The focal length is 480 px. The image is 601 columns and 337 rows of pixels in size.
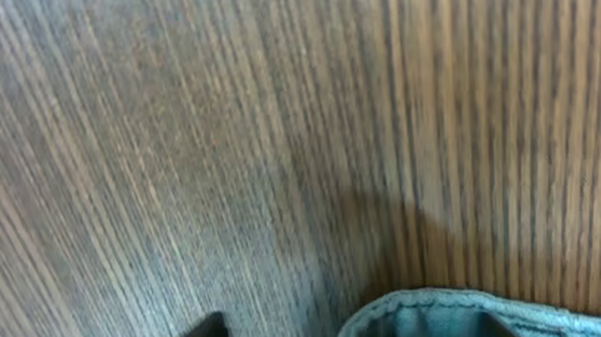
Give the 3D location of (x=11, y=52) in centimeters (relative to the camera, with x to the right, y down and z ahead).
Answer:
(-5.6, -2.3, 10.0)

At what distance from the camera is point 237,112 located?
9.6cm

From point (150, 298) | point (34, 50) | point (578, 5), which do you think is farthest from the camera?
point (150, 298)

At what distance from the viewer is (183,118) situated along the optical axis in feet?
0.325

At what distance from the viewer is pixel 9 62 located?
0.100 meters

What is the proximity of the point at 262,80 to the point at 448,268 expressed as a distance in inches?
2.22

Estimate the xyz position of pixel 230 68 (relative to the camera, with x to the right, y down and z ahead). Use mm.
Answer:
(-13, -19, 93)

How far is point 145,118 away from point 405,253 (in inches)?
2.42

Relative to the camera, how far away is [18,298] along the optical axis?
4.96 inches

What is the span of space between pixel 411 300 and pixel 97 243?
0.238 feet

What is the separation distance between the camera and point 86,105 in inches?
3.99

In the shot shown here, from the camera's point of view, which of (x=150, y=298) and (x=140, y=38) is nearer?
(x=140, y=38)

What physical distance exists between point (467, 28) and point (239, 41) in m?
0.042

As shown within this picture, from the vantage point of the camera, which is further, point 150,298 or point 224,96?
point 150,298

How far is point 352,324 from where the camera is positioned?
0.345 feet

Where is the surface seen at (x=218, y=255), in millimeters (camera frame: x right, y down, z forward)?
(-18, 20, 111)

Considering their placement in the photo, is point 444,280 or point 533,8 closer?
point 533,8

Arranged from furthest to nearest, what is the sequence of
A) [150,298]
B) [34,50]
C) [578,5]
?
[150,298]
[34,50]
[578,5]

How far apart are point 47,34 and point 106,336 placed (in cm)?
7.4

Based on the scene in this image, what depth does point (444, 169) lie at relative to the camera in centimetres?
9.4

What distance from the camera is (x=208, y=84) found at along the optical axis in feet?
0.312

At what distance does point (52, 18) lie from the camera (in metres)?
0.095

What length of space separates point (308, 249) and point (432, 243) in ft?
0.089
